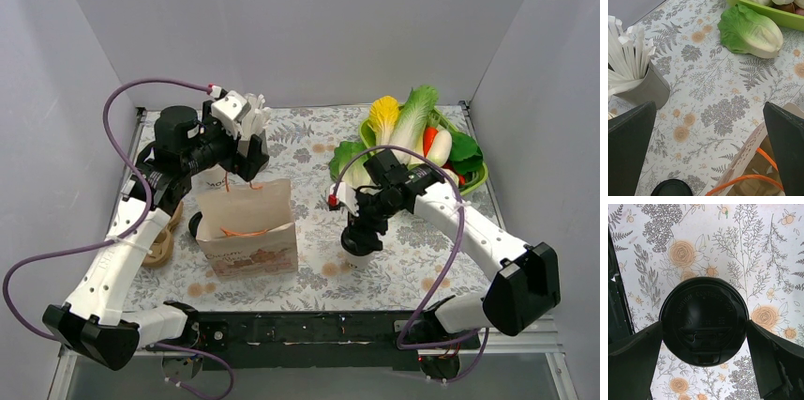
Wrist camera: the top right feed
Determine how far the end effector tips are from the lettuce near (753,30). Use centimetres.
Approx. 36.5 cm.
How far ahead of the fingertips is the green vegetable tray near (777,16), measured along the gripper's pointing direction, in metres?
Approx. 0.382 m.
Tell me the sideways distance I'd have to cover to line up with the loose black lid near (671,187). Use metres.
Left by 0.086 m.
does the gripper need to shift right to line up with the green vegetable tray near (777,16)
Yes.
